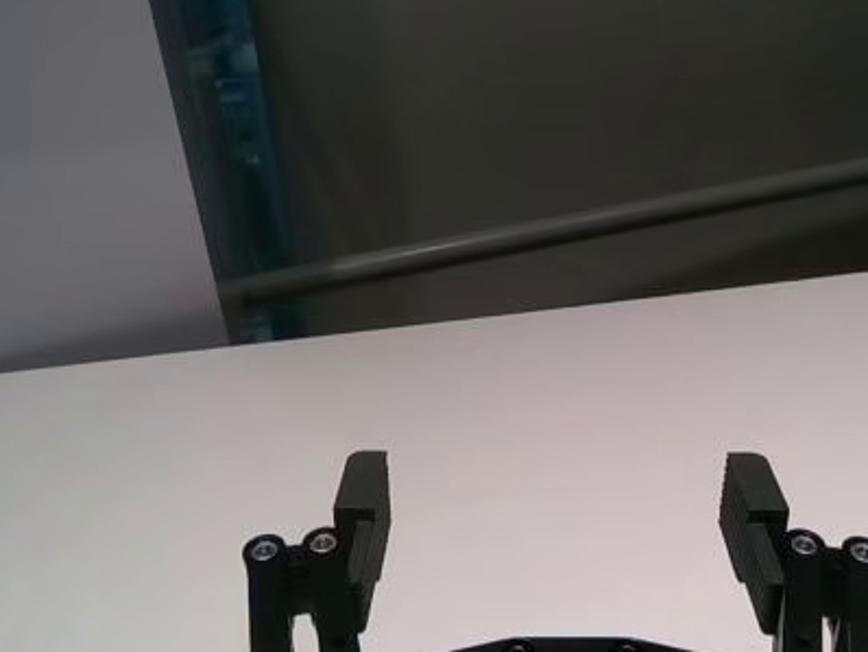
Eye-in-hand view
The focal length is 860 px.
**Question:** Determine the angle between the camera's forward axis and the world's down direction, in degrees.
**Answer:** 65 deg

